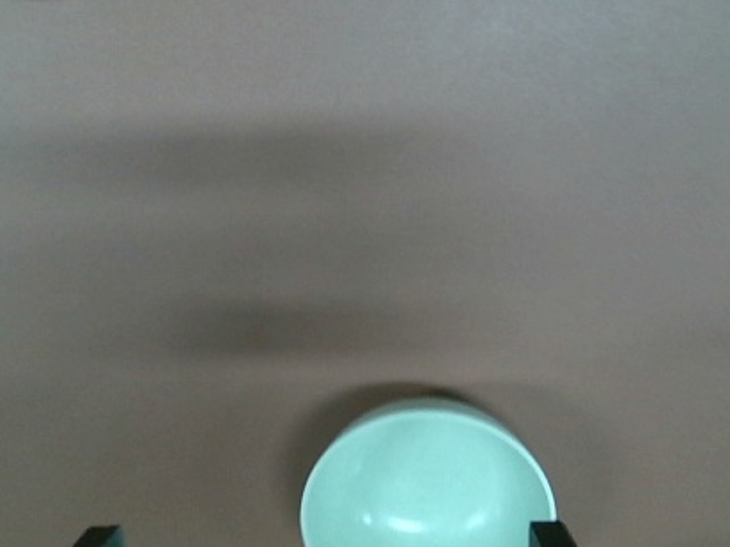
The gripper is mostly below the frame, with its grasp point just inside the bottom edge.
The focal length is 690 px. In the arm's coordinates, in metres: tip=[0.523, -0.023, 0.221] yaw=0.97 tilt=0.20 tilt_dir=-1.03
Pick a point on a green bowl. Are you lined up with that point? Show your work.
Green bowl: at (424, 500)
Spot straight below the gripper: (384, 272)
Error right in the image ≈ 0.024 m
Error up in the image ≈ -0.139 m
Image right, in the arm's axes = (cos(yaw), sin(yaw)) = (cos(0.97), sin(0.97)) = (0.565, 0.825)
Image up, in the arm's axes = (-sin(yaw), cos(yaw)) = (-0.825, 0.565)
Move = error right · image right + error up · image up = 0.024 · (0.565, 0.825) + (-0.139) · (-0.825, 0.565) = (0.128, -0.059) m
New position = tip + move = (0.523, -0.023) + (0.128, -0.059) = (0.651, -0.082) m
Length of the move = √(0.128² + (-0.059)²) = 0.141 m
Lined up (within 0.02 m)? 0.141 ≥ 0.02, so no
